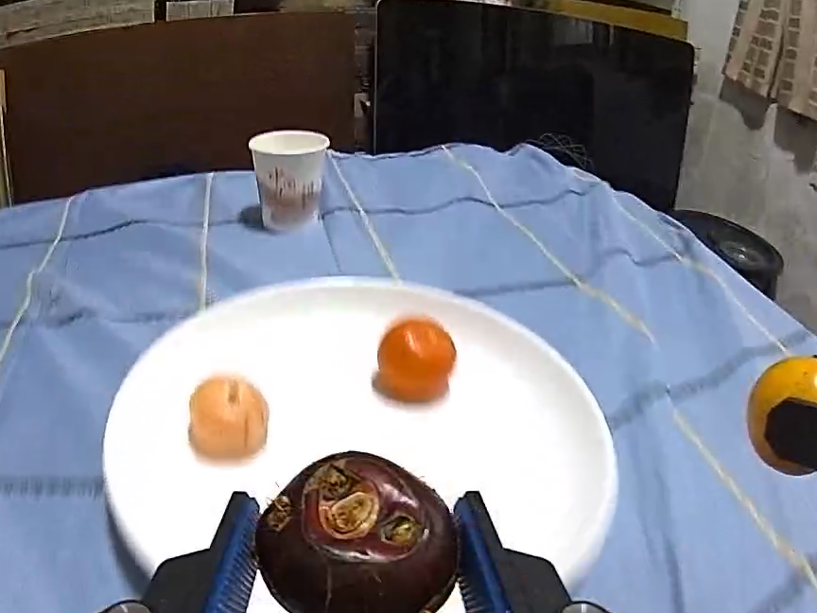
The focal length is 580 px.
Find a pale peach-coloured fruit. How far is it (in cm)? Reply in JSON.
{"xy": [228, 416], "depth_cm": 28.4}
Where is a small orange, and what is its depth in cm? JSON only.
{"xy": [417, 359], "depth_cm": 32.0}
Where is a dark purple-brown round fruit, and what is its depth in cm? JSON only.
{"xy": [358, 547], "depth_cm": 10.1}
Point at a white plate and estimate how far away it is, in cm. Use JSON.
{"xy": [514, 490], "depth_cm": 28.7}
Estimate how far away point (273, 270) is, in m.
0.48
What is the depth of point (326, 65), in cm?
122.5
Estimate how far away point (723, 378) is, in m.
0.37
